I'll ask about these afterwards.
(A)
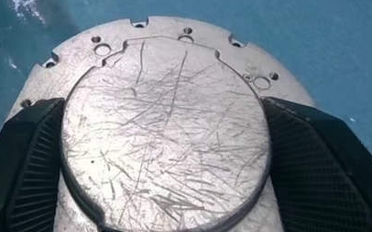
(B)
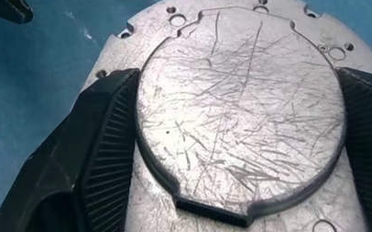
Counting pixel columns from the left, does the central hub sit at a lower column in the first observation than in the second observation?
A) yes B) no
A
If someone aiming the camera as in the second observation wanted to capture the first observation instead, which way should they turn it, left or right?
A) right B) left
A
